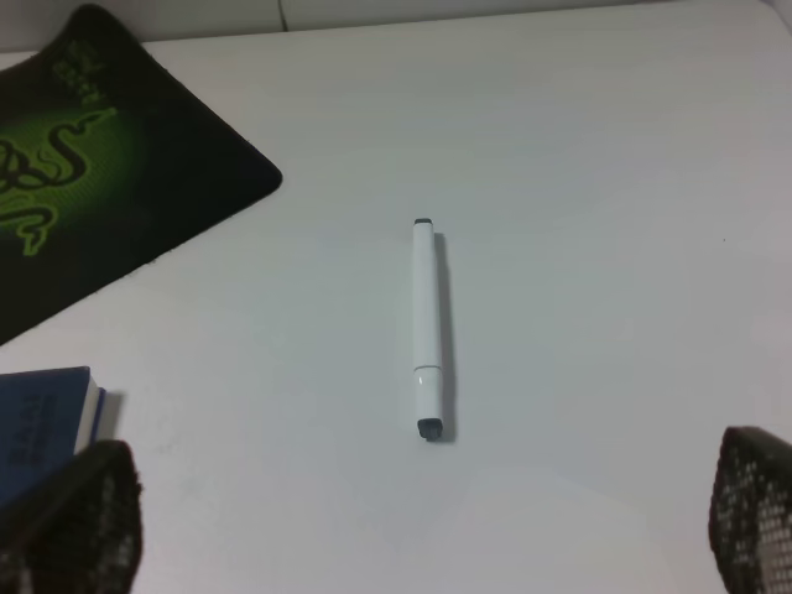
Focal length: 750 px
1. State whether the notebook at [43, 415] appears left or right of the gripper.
Going by the photo, left.
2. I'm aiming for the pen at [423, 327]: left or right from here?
Hmm, right.
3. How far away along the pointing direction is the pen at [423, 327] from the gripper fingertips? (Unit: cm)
About 29.6 cm.
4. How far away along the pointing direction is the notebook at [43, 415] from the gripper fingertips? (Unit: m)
0.255 m along the approach axis.
